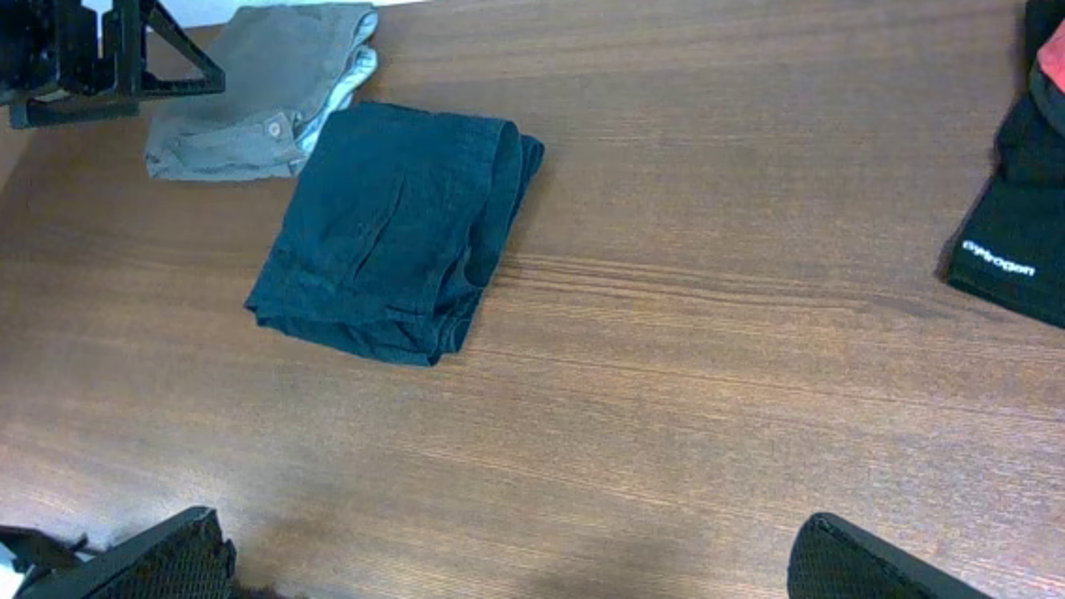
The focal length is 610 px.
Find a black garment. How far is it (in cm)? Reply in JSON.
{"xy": [1024, 265], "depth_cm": 46.8}
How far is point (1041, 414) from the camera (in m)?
0.43
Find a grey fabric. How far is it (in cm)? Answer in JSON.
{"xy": [235, 134], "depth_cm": 72.3}
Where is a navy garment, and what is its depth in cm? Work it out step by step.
Location: (414, 179)
Edges: (343, 350), (444, 115)
Apparent span = √((444 - 343)² + (350 - 115)²) = 256 px
Actual span ≈ 26.1 cm
Distance from the camera = focal length × actual span / apparent span = 610 × 26.1 / 256 = 62.2 cm
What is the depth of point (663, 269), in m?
0.56
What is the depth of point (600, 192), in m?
0.61
